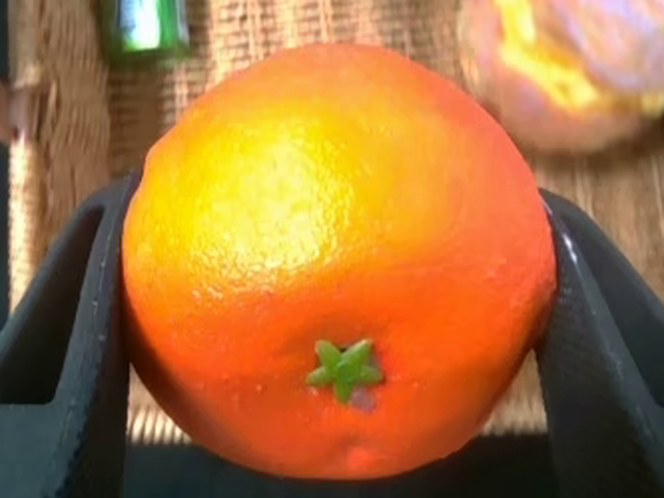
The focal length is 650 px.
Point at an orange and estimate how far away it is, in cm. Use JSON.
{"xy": [337, 244], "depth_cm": 8.6}
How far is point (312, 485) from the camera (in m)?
0.242
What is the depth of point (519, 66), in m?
0.200
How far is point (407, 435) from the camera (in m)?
0.101
